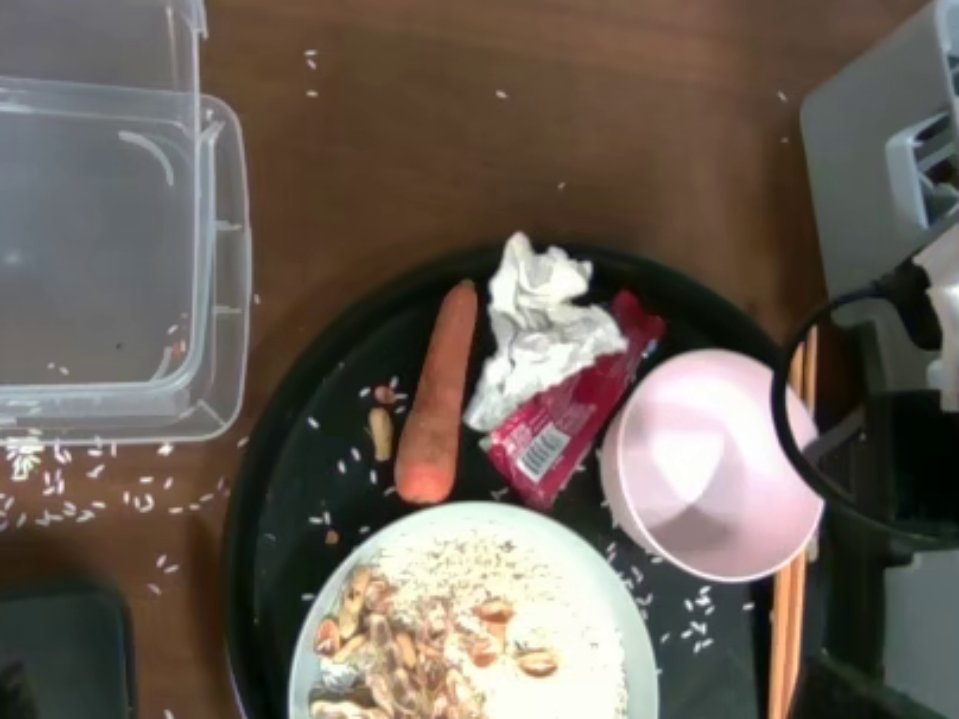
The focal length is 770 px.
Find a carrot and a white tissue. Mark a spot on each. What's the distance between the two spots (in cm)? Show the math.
Carrot: at (428, 440), depth ≈ 38.6 cm
White tissue: at (554, 333), depth ≈ 41.5 cm
Gap in the image plane ≈ 8.9 cm
Depth gap = 41.5 - 38.6 = 2.9 cm
Distance = √(gap in the image plane² + depth gap²) = √(8.9² + 2.9²) = 9.4 cm
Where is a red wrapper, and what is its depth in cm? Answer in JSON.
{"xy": [544, 437], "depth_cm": 42.0}
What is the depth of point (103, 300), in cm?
39.1
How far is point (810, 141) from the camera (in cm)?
51.0
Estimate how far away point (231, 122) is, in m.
0.422
